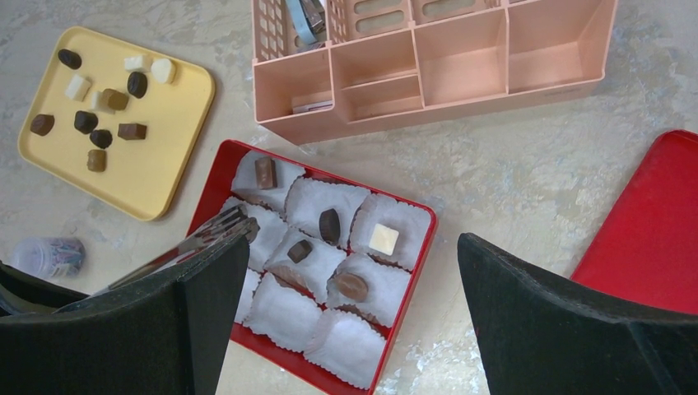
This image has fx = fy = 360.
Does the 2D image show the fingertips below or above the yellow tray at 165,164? Below.
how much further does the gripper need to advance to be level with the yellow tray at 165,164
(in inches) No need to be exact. 10
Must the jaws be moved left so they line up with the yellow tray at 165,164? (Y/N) Y.
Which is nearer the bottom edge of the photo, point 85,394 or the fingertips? Point 85,394.
